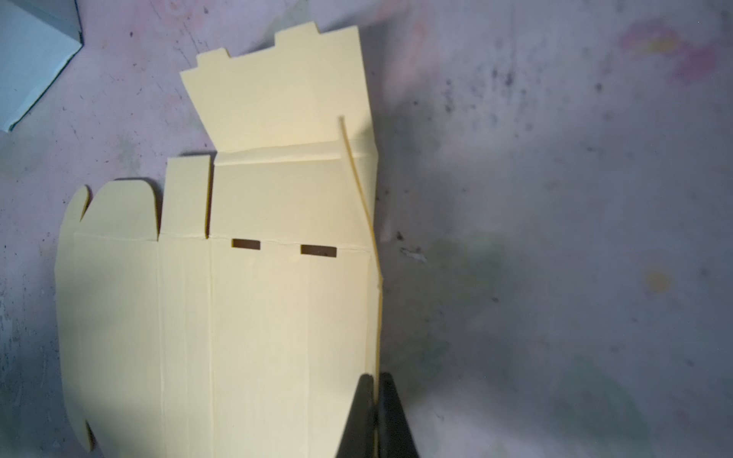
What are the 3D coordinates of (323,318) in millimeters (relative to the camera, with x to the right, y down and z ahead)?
(-24, 35, 124)

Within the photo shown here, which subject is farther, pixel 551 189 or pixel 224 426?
pixel 224 426

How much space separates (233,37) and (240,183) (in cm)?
8.1

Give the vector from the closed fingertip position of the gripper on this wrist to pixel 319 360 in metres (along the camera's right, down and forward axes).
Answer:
(-0.025, 0.005, 0.031)

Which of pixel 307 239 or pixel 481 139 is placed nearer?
pixel 481 139

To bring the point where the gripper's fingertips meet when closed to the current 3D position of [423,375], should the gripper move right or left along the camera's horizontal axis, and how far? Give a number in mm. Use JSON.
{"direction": "right", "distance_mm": 23}

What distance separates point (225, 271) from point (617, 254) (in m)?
0.18

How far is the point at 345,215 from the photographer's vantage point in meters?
0.12

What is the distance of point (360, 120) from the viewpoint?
117 mm

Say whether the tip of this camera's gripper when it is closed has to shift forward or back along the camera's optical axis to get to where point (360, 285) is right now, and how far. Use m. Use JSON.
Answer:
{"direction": "forward", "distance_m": 0.024}

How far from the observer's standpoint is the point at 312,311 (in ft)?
0.41

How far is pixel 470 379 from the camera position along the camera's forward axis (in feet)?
0.35

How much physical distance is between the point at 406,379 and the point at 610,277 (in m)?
0.09

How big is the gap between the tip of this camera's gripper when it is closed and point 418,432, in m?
0.04

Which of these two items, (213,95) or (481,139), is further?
(213,95)

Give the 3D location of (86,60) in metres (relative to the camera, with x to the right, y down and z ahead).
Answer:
(-0.224, -0.132, 0.203)

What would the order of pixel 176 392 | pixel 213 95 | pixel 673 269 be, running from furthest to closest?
pixel 176 392
pixel 213 95
pixel 673 269

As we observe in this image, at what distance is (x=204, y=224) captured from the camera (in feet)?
0.49

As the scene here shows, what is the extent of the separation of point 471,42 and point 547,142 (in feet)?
0.16

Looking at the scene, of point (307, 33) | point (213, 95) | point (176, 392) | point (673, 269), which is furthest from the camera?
point (176, 392)

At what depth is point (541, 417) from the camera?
0.325 feet

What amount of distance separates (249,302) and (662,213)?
175mm

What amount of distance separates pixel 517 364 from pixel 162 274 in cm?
20.2

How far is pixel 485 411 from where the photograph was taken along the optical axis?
0.11 meters

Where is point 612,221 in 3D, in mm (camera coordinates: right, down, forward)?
(83, -6, 90)

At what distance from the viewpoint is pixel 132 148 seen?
0.18 metres

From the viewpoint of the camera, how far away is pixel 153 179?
177mm
